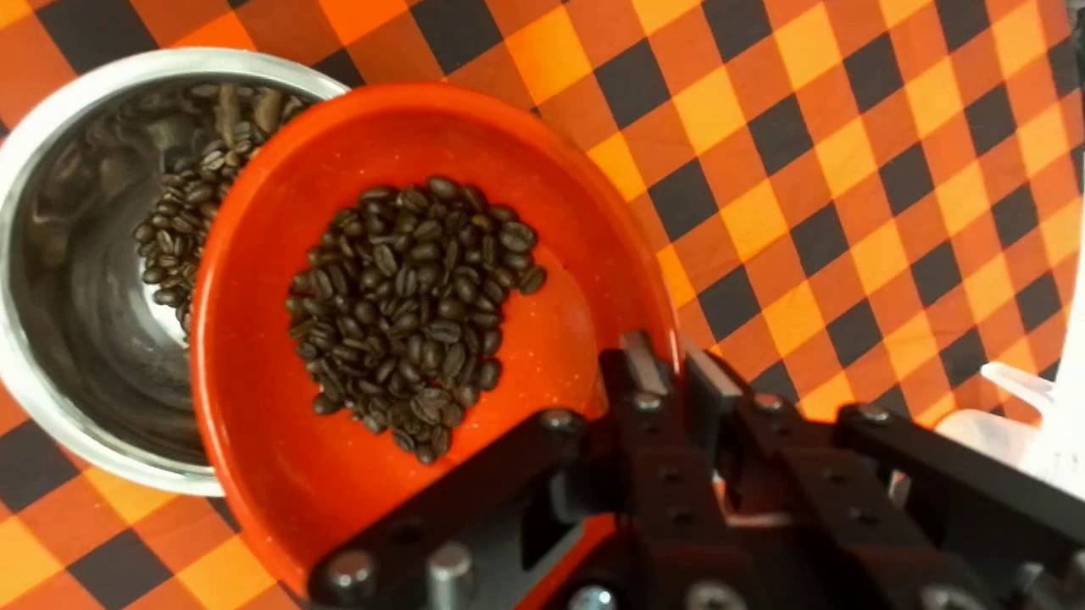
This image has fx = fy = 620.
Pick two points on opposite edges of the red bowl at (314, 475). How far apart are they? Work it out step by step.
True size ~ 13.4 cm
Opposite edges: (198, 414), (601, 175)
Size in pixels = sqrt((601 - 198)**2 + (414 - 175)**2) = 469 px
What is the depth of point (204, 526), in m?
0.366
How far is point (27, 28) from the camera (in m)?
0.297
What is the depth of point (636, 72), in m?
0.377
